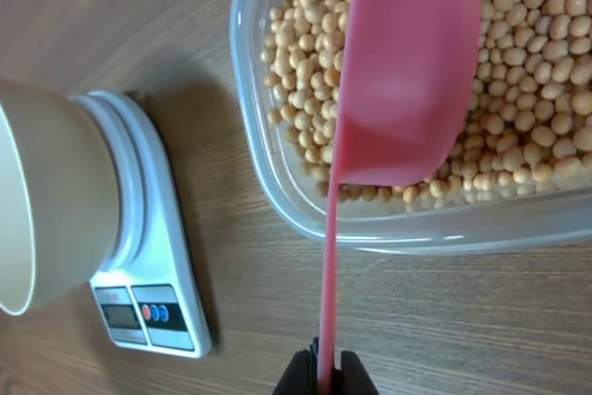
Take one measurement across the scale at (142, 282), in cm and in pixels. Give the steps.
True span ≈ 21.3 cm
Edge pixels: (98, 91), (160, 352)
Span in the image = √((160 − 98)² + (352 − 91)²) = 268 px
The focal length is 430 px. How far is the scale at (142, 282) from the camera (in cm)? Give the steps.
Distance = focal length × true span / span in the image = 430 × 21.3 / 268 = 34.2 cm
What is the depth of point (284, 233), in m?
0.264
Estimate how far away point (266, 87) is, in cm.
16.2
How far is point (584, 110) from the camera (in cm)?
12.6
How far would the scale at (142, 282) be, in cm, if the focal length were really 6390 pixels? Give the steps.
Distance = focal length × true span / span in the image = 6390 × 21.3 / 268 = 507.9 cm
